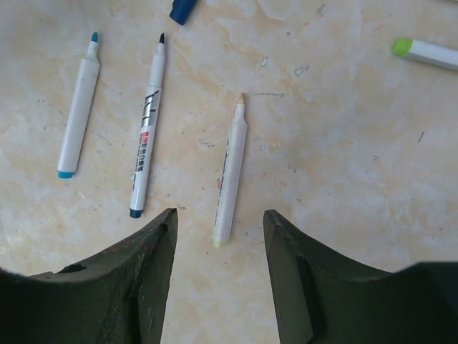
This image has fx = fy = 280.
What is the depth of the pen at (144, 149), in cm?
20.3
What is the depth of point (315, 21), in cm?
18.0
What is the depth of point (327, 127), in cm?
19.2
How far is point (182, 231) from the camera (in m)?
0.223
